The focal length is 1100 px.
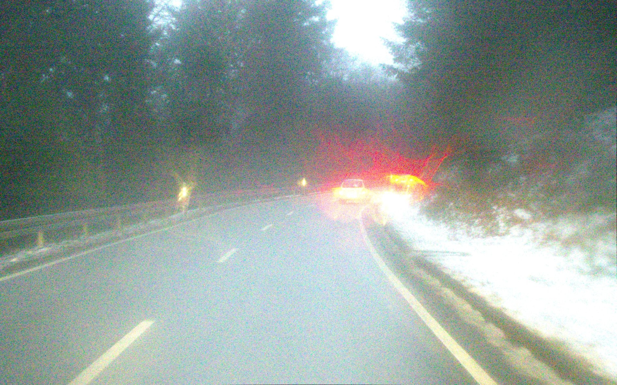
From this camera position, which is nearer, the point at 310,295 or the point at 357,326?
the point at 357,326

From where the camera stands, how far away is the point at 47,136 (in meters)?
44.0

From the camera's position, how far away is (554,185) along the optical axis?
2484cm

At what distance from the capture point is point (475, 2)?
107 ft

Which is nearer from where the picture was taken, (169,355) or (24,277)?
(169,355)

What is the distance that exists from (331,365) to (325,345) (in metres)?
1.00

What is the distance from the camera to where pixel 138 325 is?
11434mm

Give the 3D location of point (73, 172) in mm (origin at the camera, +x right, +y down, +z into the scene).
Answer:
(-9237, -649, 43610)

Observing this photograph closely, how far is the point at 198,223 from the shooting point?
3721 cm

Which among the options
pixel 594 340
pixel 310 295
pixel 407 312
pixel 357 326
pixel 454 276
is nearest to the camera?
pixel 594 340

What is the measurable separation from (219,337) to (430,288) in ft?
20.1

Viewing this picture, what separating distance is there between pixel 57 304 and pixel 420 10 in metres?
33.3

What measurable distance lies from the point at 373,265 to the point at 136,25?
4216 centimetres

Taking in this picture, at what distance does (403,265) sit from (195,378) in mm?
12004

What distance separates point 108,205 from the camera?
45252 millimetres

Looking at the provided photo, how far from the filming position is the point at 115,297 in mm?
14091

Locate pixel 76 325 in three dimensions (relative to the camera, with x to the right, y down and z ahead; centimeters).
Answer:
(-238, 140, 1139)

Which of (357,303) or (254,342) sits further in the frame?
(357,303)

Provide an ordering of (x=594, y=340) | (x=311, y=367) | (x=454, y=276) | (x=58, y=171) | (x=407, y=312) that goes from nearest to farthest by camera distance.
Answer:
(x=311, y=367), (x=594, y=340), (x=407, y=312), (x=454, y=276), (x=58, y=171)

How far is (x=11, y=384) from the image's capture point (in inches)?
317

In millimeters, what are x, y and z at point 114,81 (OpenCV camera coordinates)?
(-9583, -5341, 55015)

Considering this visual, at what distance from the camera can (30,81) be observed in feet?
146

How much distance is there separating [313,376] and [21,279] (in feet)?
29.4
